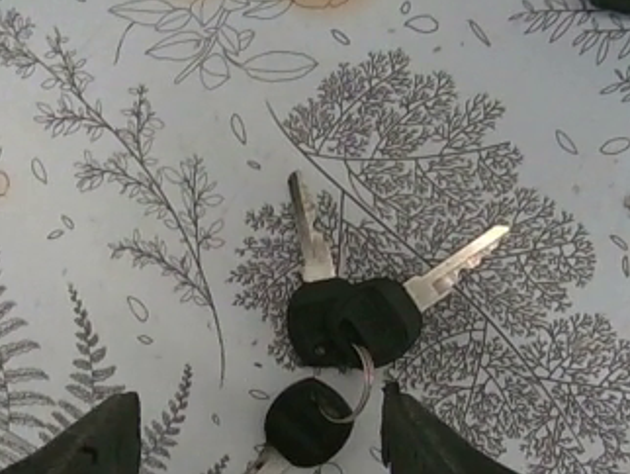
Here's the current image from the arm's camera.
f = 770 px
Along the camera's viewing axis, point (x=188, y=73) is 22.4 cm out.
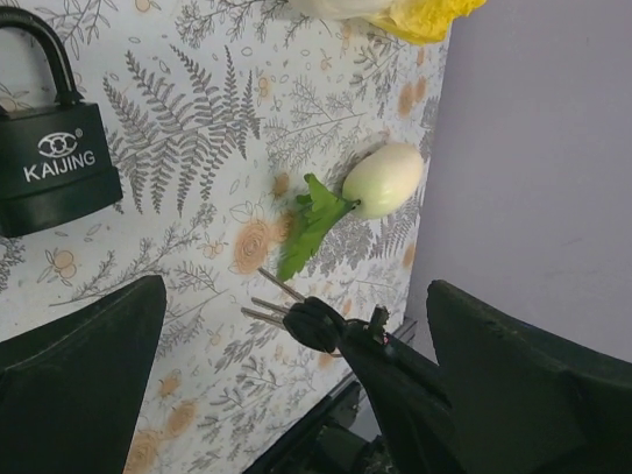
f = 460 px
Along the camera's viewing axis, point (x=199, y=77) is 27.5 cm out.
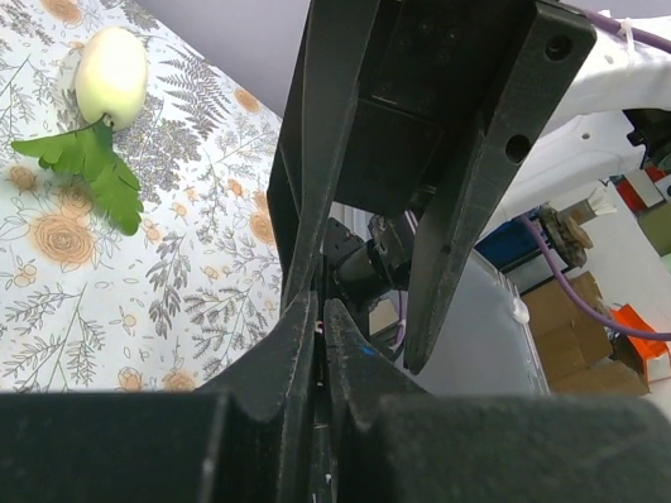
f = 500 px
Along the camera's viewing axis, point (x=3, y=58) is 40.5 cm out.
